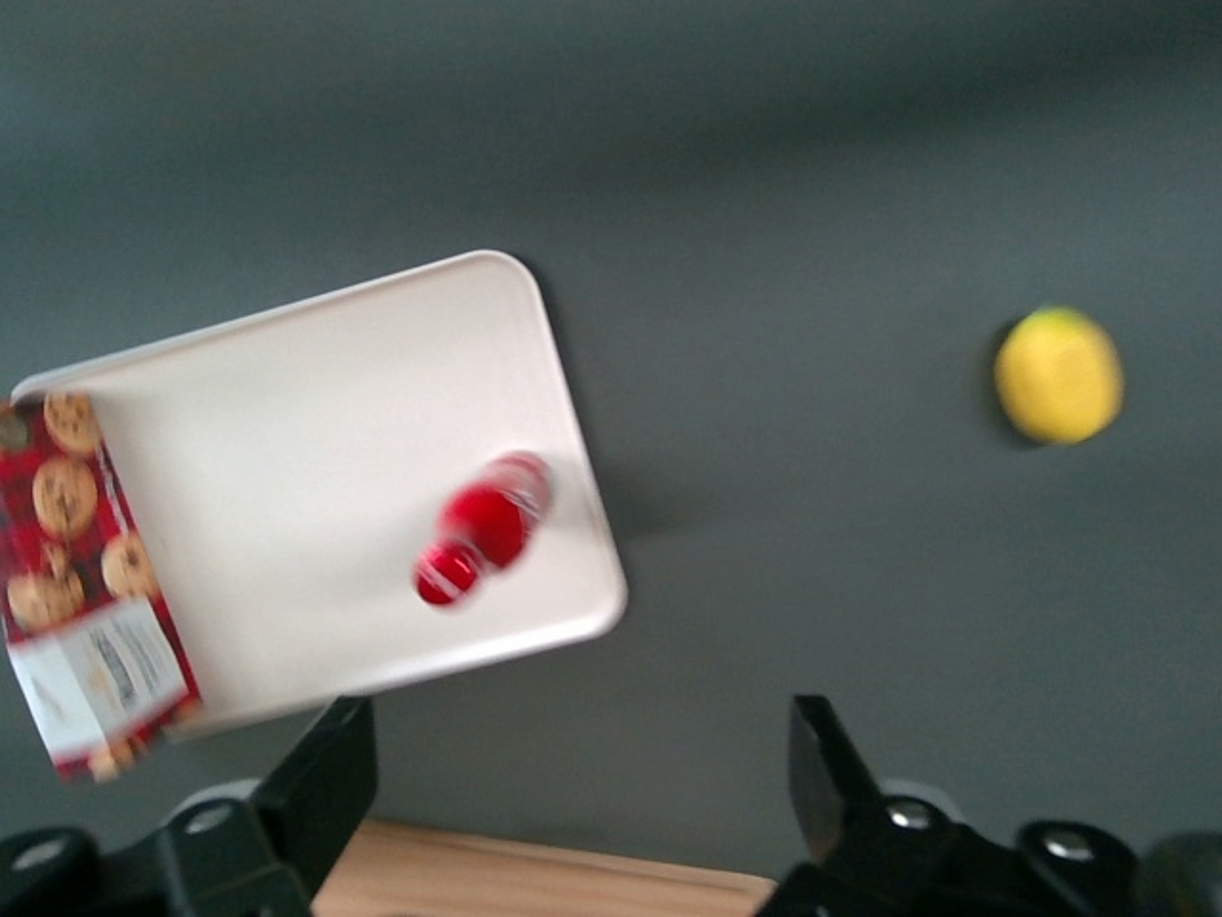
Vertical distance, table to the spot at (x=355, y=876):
6.6 cm
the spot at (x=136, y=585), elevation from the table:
3.0 cm
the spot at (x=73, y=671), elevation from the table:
9.1 cm
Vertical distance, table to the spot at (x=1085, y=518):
0.0 cm
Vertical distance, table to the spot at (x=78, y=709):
9.2 cm
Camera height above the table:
47.9 cm
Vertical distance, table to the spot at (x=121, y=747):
8.4 cm
